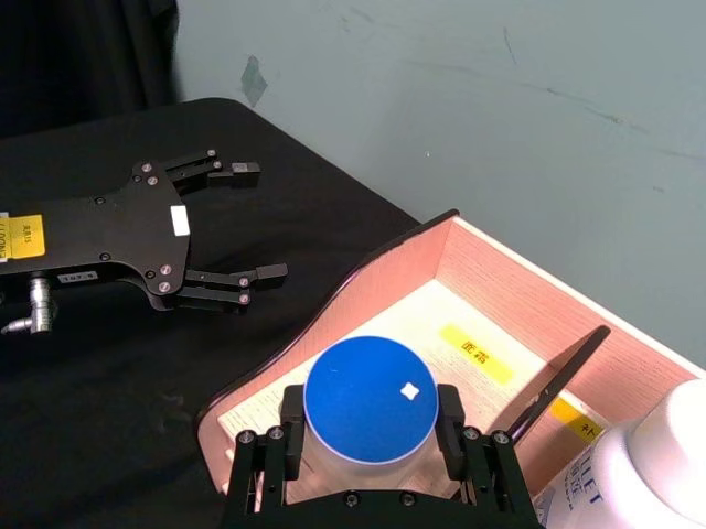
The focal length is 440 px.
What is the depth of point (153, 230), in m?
0.240
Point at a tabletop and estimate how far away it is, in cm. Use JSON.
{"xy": [100, 365], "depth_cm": 32.6}
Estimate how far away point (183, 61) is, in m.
0.790
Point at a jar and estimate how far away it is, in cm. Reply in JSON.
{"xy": [370, 405], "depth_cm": 15.6}
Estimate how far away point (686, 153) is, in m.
0.294
